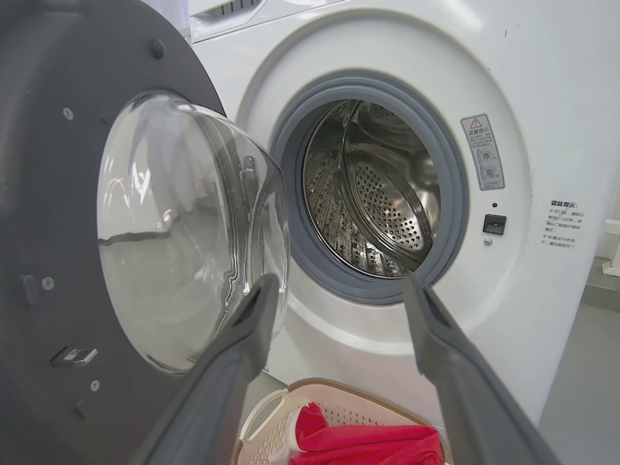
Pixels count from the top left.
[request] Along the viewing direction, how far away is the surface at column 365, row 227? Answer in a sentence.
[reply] The camera is 82.5 centimetres from the surface at column 365, row 227.
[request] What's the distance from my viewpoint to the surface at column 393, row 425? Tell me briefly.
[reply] Approximately 48.3 centimetres.
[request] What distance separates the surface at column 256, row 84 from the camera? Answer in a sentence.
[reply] The camera is 47.4 centimetres from the surface at column 256, row 84.
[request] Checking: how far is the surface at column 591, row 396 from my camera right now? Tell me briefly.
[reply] Roughly 60.4 centimetres.
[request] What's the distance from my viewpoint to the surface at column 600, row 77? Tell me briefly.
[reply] 23.8 centimetres, roughly.
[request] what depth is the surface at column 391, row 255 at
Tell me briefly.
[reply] Approximately 80.0 centimetres.
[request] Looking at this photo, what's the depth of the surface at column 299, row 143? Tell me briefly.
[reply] Roughly 52.3 centimetres from the viewpoint.
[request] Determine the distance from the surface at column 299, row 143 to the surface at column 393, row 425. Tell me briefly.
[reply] 47.4 centimetres
